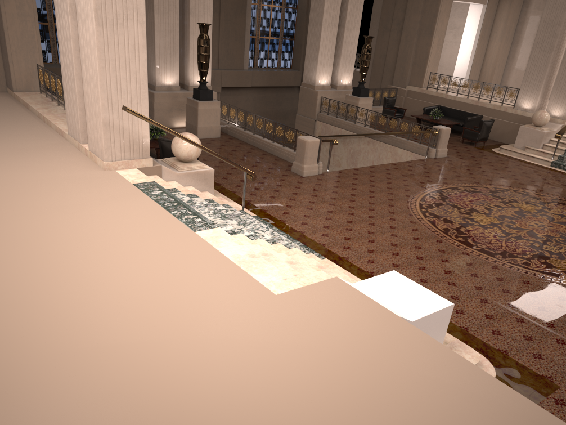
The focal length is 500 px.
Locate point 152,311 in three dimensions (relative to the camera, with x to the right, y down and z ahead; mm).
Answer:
(-1085, 822, 4063)

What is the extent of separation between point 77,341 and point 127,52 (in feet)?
15.3

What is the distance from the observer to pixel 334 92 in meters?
17.8

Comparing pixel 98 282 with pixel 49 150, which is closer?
pixel 98 282

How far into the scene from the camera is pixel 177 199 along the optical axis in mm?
6542

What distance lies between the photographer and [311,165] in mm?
11418

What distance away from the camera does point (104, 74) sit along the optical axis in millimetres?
6943

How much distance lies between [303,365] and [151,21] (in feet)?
40.8

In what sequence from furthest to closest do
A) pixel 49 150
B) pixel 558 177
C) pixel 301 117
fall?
pixel 301 117, pixel 558 177, pixel 49 150

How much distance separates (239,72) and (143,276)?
19.6 meters

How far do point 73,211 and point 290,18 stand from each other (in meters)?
21.3

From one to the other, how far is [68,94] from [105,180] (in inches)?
81.4

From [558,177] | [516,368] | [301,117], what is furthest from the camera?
[301,117]

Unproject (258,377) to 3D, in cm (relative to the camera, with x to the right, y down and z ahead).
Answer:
(-17, 117, 340)

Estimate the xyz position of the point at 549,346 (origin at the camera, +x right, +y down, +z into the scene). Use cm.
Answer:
(323, 161, 584)

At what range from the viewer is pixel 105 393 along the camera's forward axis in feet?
10.3

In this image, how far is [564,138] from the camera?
15.4 metres

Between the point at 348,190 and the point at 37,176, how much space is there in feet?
20.1

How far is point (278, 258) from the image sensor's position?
5519 millimetres

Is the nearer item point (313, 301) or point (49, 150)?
point (313, 301)

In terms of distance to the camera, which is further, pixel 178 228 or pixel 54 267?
pixel 178 228

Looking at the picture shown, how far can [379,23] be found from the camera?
21.2 m

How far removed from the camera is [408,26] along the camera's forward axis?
19.9m
